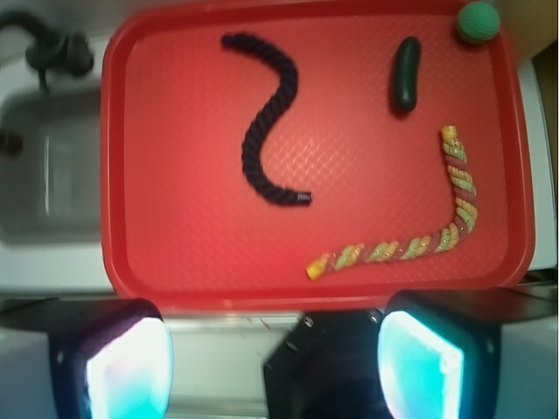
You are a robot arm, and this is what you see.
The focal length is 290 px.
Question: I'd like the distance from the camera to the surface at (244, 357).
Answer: 28.0 centimeters

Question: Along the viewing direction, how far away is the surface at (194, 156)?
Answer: 28.5 centimeters

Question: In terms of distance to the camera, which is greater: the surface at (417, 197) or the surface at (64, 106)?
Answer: the surface at (64, 106)

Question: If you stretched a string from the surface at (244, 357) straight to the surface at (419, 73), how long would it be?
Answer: 32.7 centimeters

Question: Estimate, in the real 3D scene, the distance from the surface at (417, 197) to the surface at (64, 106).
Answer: 38.6 centimeters

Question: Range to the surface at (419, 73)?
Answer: 27.0 centimeters

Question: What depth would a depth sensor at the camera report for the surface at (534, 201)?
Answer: 26.3 centimeters

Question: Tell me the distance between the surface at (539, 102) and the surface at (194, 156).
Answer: 36.0 centimeters

